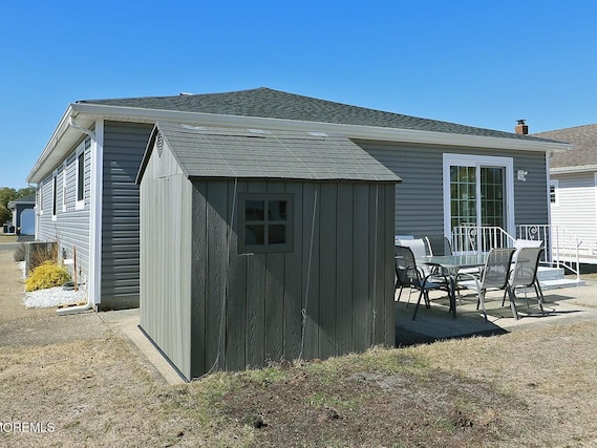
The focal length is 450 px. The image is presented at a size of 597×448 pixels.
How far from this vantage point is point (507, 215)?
10433 millimetres

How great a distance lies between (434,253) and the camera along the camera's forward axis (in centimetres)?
870

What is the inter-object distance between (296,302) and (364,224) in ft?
3.40

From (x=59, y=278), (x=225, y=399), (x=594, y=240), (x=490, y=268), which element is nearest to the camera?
(x=225, y=399)

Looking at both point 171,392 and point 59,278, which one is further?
point 59,278

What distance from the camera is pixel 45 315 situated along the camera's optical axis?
6423mm

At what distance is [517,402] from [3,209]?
51796 millimetres

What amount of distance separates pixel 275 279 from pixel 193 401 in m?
1.20

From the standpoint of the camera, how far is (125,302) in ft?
23.0

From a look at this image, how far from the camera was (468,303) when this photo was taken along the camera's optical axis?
7416 mm

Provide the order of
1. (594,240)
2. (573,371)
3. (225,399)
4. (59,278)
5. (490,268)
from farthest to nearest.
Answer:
(594,240)
(59,278)
(490,268)
(573,371)
(225,399)

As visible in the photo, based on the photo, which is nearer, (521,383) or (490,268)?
(521,383)

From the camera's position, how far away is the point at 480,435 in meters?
2.70

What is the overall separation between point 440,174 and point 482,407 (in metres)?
7.16

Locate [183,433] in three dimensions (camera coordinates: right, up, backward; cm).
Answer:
(-69, -126, -270)

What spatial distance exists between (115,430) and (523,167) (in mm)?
10424

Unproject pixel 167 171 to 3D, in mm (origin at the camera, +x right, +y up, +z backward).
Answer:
(-1233, 493, -4216)

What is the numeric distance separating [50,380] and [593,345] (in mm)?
5260

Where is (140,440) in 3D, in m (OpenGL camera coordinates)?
(-0.93, -1.26, -2.62)

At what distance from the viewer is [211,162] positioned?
12.7ft

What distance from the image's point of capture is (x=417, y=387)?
3.49m

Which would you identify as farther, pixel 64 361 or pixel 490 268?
pixel 490 268

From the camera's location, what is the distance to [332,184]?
4.21 meters
